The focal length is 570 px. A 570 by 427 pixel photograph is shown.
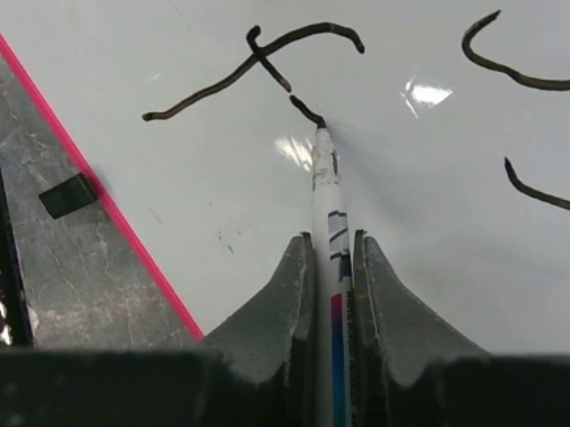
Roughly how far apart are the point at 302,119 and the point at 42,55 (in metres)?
0.117

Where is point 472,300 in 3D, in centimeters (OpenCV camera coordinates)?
(6.5, 3.0, 19.0)

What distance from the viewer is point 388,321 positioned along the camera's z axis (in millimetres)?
87

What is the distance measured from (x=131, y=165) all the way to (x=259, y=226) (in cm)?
6.1

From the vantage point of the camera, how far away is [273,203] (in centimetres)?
21.3

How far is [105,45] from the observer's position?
0.220 meters

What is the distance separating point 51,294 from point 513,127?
8.67 inches

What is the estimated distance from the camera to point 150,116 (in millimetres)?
223

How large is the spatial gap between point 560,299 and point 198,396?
6.73 inches

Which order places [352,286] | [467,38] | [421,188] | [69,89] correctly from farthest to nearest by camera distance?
1. [69,89]
2. [421,188]
3. [467,38]
4. [352,286]

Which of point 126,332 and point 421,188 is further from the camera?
point 126,332

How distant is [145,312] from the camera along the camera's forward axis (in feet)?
0.927

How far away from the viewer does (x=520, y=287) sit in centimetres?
18.0

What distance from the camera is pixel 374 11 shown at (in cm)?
16.8

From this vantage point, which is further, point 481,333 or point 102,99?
point 102,99

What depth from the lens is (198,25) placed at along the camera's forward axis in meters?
0.198

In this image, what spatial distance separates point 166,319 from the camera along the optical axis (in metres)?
0.283

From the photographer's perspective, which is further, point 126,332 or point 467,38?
point 126,332

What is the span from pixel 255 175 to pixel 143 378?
0.585ft

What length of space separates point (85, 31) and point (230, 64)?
0.064 metres

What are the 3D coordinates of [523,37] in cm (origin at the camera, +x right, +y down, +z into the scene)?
(6.8, -5.0, 15.1)

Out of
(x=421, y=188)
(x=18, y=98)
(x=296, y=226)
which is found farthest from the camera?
(x=18, y=98)

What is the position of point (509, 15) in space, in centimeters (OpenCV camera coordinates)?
(6.3, -5.6, 15.1)
